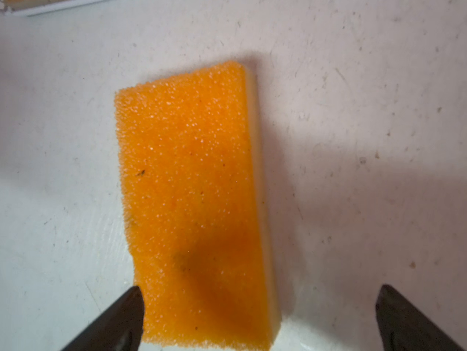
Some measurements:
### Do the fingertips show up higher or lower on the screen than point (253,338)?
Higher

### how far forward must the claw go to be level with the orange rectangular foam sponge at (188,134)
0.046 m

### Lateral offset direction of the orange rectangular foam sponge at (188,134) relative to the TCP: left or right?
Left

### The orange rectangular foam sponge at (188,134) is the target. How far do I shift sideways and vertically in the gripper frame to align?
0.030 m to the left, 0.045 m up

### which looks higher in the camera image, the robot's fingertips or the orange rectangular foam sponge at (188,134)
The orange rectangular foam sponge at (188,134)

